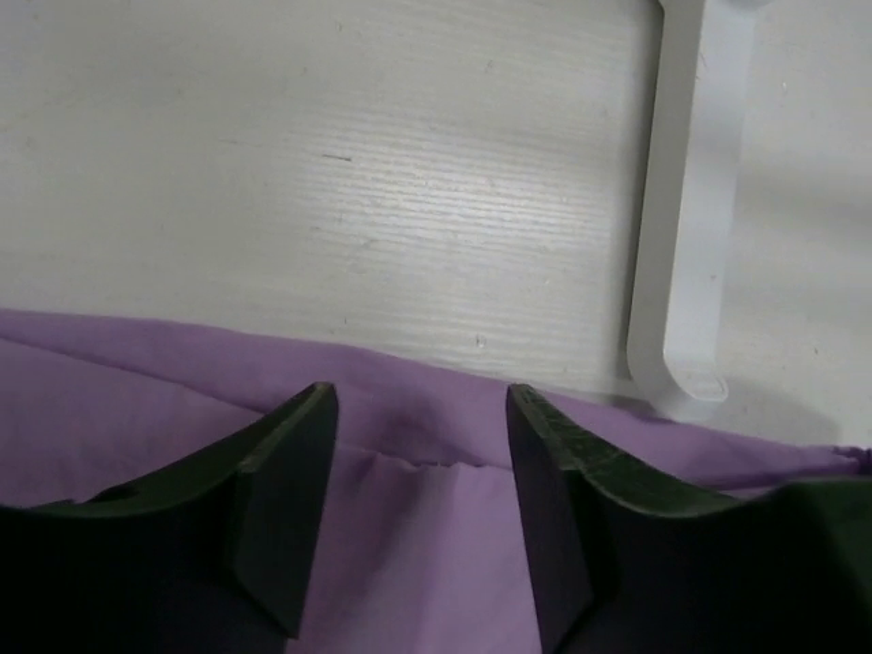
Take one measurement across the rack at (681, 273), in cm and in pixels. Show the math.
Real span ~ 3.3 cm
Edge pixels: (644, 203), (732, 211)
Span in pixels = sqrt((732 - 644)**2 + (211 - 203)**2) = 88 px
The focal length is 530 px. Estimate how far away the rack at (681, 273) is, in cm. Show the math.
Distance from the camera = focal length * real span / span in pixels = 530 * 3.3 / 88 = 19.9 cm
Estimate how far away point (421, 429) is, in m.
0.18
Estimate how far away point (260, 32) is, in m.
0.17
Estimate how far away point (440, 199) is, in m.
0.19
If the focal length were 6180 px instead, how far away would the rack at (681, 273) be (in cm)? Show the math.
Distance from the camera = focal length * real span / span in pixels = 6180 * 3.3 / 88 = 231.8 cm
